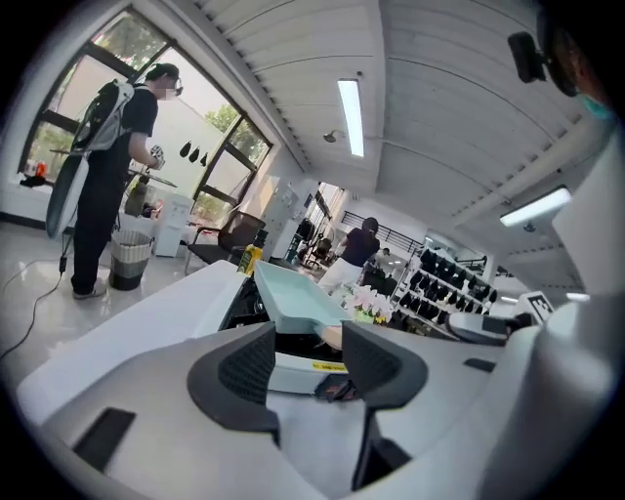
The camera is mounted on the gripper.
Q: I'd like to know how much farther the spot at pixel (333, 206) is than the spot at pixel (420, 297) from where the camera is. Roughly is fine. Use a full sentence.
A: Compared with the spot at pixel (420, 297), the spot at pixel (333, 206) is farther from the lens by 2.5 m.
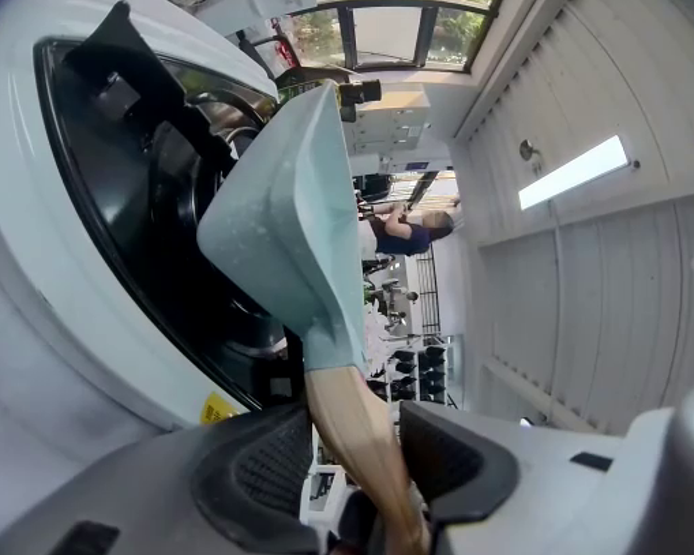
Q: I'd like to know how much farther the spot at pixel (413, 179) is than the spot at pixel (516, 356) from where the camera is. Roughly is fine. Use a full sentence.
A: Compared with the spot at pixel (516, 356), the spot at pixel (413, 179) is farther from the lens by 1.9 m.
